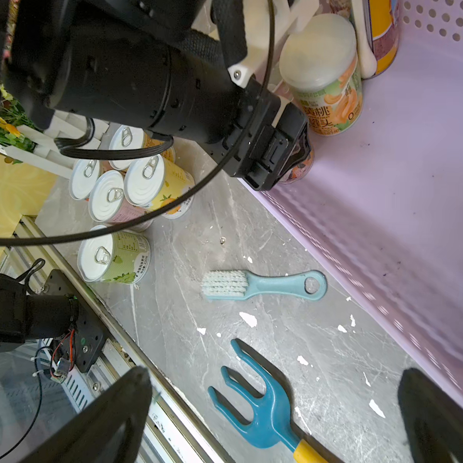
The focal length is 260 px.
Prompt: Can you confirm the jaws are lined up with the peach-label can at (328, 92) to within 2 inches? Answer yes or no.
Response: No.

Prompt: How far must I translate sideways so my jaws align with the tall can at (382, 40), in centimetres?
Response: Right by 11.7 centimetres.

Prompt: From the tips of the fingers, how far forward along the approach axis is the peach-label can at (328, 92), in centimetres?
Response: Roughly 22.3 centimetres.

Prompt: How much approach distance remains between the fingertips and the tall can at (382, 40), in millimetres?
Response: Roughly 265 millimetres.

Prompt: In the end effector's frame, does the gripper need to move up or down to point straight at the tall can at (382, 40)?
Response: Up.

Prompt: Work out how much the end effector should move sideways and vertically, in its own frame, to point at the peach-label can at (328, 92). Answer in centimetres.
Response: Right by 5.6 centimetres and up by 8.9 centimetres.

